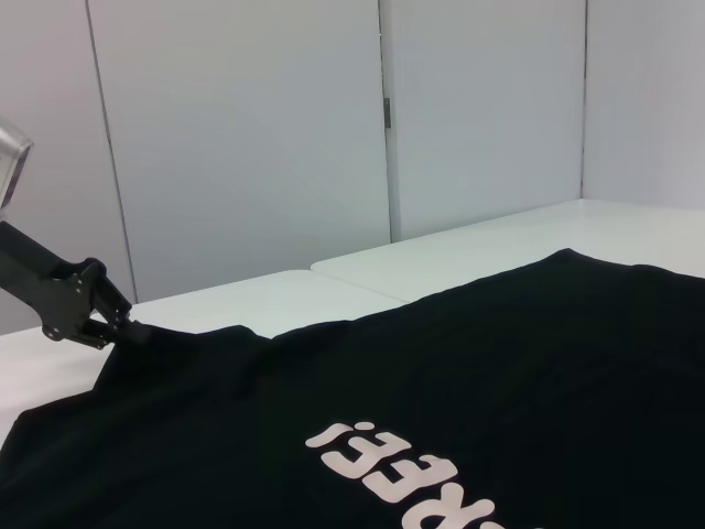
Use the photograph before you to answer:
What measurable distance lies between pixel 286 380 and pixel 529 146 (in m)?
0.752

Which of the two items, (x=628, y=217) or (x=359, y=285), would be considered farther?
(x=628, y=217)

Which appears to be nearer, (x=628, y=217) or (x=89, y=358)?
(x=89, y=358)

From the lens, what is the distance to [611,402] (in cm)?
46.0

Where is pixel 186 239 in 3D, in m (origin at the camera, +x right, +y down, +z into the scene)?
(-0.249, -0.038, 0.966)

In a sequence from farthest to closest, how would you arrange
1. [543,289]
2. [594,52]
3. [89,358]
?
[594,52] → [543,289] → [89,358]

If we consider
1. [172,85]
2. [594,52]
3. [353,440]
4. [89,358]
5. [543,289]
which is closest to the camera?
[353,440]

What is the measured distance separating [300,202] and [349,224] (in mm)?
85

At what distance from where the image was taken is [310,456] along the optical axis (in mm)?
417

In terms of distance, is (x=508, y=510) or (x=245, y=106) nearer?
(x=508, y=510)

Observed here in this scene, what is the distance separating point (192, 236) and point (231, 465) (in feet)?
1.965

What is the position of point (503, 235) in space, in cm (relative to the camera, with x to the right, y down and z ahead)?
(21.5, -4.6, 98.9)

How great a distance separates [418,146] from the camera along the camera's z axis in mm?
1022

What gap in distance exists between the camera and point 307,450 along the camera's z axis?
425 mm

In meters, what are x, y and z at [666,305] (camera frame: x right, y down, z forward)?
(0.292, 0.038, 0.640)

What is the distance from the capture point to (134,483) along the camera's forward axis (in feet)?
1.309

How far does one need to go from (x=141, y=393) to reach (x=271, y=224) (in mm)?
497

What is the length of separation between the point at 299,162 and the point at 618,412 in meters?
0.629

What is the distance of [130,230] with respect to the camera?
95.6 centimetres

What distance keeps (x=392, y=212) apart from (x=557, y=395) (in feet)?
1.944

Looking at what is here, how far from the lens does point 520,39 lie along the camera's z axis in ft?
3.497

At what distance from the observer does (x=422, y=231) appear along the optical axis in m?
1.061

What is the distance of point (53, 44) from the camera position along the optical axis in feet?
2.873
